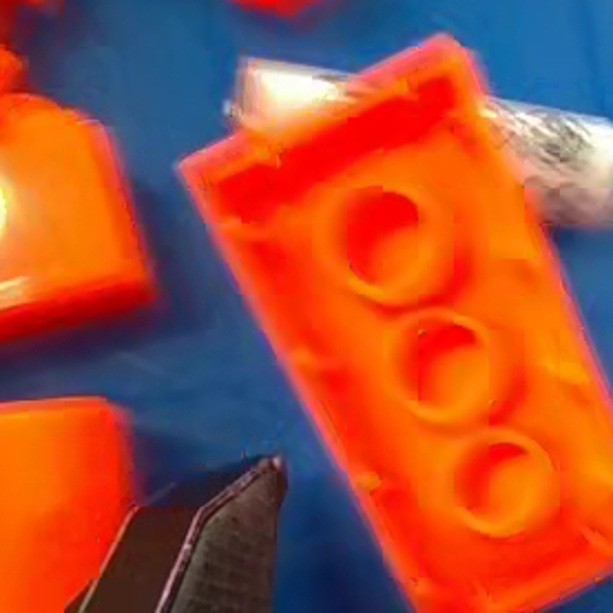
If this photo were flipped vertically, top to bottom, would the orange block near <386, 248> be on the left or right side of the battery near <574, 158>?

left

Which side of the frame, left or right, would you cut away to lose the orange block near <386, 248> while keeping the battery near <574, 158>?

left

